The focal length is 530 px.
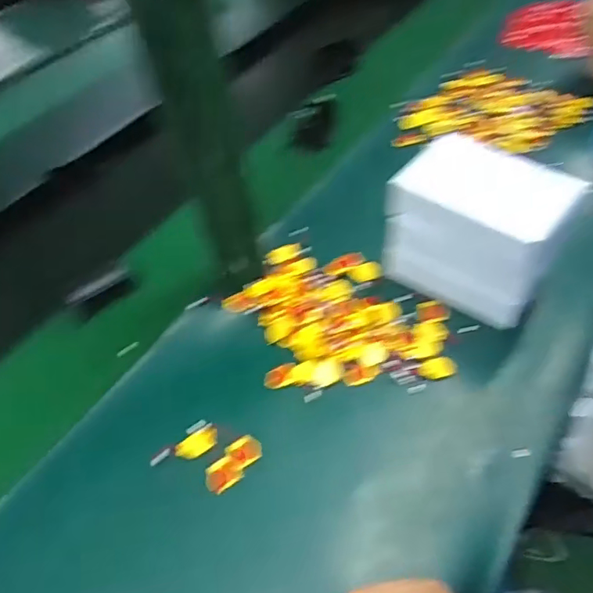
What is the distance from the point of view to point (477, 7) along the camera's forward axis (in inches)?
38.33

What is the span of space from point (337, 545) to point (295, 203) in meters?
0.406

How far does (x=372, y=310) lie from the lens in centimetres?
53.1

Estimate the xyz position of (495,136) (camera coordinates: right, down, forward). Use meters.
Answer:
(0.274, -0.220, 0.726)

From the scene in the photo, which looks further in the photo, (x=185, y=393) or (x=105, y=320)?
(x=105, y=320)

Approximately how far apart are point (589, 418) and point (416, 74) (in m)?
0.561

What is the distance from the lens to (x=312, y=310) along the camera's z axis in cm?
51.9

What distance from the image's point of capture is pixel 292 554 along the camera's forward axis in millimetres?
464

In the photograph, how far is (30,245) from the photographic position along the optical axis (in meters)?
0.744

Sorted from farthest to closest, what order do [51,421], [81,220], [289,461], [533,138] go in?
[81,220] > [533,138] > [51,421] > [289,461]

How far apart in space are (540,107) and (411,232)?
40.3 centimetres

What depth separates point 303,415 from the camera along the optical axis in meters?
0.486

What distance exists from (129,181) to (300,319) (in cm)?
44.2

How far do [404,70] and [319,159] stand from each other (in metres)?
0.252

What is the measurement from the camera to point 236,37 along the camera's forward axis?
1214 millimetres

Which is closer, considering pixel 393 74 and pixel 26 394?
pixel 26 394

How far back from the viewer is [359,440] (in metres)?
0.475

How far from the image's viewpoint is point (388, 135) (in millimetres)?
739

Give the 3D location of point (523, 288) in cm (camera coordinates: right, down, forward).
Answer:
(20.2, -0.7, 47.0)

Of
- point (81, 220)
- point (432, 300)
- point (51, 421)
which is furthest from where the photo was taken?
point (81, 220)

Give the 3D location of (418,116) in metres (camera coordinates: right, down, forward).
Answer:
(0.173, -0.253, 0.745)

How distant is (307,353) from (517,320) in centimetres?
20.1

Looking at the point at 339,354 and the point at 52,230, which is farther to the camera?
the point at 52,230
